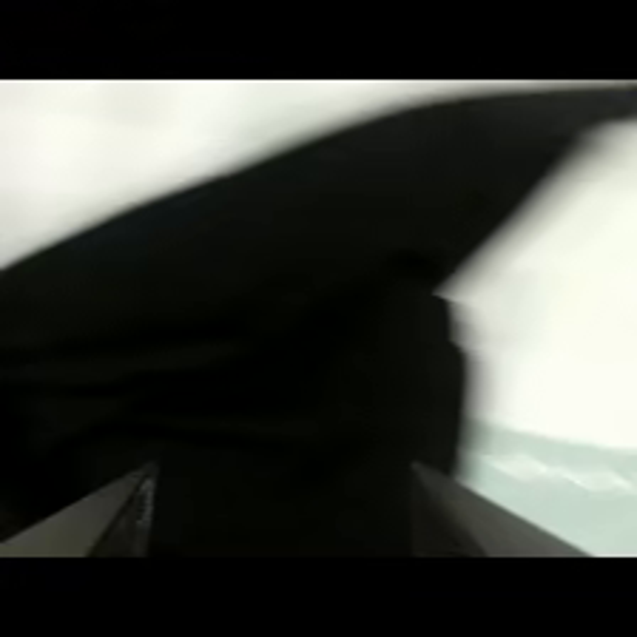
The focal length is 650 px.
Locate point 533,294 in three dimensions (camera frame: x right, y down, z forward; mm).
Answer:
(123, -29, 312)

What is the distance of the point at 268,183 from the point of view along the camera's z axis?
33.8 cm

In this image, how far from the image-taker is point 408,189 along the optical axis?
318 millimetres

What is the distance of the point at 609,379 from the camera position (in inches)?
12.25

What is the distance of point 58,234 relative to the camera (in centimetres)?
38.0

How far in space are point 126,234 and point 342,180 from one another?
0.125 meters

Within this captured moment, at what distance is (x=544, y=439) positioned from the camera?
1.072 ft

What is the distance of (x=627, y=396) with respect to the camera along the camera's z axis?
311 millimetres

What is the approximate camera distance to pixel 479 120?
0.303 metres

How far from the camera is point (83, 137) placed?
36.4 cm

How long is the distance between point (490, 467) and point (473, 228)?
4.85 inches

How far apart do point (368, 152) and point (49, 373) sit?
223 millimetres

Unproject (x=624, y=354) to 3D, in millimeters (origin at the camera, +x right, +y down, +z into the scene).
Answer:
(163, 0, 307)

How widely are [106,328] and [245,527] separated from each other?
139mm

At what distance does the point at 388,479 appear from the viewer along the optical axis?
0.355 metres

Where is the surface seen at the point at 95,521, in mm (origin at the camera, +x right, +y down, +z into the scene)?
(-41, 38, 148)

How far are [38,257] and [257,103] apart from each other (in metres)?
0.156

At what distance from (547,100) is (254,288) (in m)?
0.164
